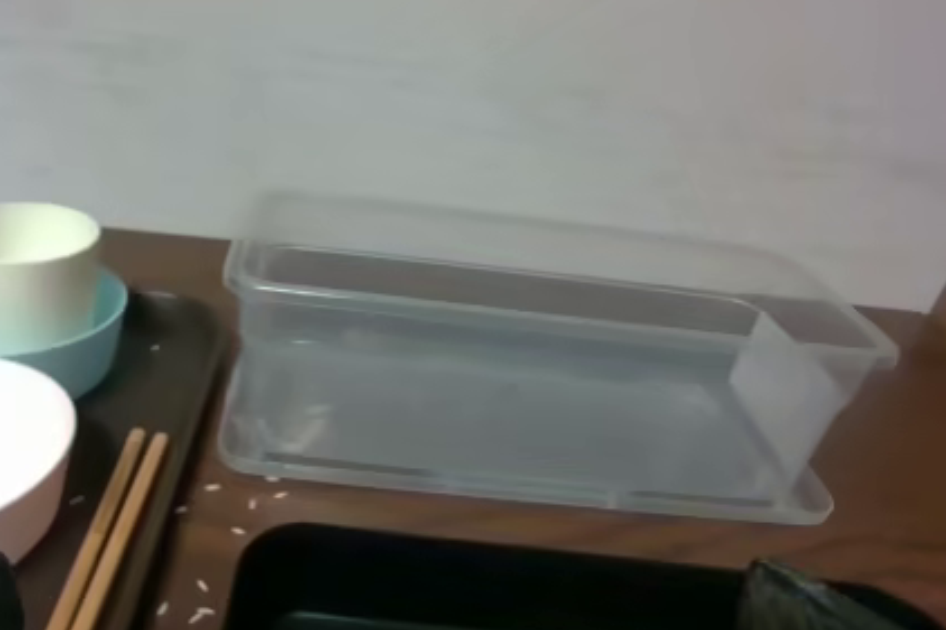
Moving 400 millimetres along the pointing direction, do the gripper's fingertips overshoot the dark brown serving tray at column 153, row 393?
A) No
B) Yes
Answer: B) Yes
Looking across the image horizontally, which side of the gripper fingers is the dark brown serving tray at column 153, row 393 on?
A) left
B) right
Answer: A) left
